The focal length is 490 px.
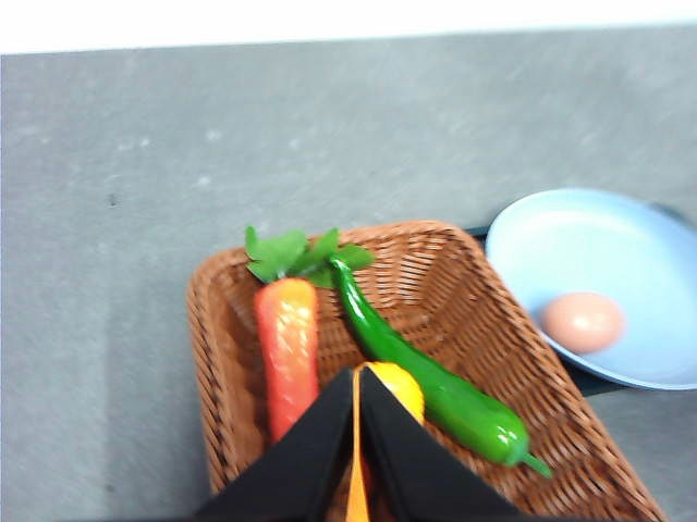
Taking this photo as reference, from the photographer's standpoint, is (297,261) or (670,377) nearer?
(297,261)

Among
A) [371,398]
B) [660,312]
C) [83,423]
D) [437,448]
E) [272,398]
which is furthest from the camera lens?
[660,312]

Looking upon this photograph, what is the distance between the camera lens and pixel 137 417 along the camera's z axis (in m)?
0.307

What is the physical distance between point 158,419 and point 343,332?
0.424ft

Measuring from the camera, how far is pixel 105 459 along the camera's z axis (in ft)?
0.947

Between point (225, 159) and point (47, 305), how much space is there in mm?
211

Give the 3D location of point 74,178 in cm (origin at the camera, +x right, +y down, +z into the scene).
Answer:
(-25.9, -7.3, 44.8)

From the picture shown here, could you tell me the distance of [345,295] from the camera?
32.2 cm

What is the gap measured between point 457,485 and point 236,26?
2.255 feet

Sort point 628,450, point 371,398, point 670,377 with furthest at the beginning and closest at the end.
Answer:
point 670,377
point 628,450
point 371,398

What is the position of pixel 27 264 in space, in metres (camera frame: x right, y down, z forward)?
(-0.254, 0.003, 0.377)

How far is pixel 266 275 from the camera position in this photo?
30.6cm

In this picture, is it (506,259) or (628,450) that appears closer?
(628,450)

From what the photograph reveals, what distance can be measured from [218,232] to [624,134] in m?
0.498

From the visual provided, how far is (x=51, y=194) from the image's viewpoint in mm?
432

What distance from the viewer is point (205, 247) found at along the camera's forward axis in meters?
0.410

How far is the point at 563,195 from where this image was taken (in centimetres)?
47.1

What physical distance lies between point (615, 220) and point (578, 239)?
0.044 metres

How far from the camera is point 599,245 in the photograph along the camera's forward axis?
45.9 centimetres

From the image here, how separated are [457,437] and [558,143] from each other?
1.358 feet

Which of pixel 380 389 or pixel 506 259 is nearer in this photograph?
pixel 380 389

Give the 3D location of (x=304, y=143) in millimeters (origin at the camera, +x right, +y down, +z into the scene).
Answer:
(-62, -125, 526)

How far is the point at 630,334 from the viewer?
0.390m
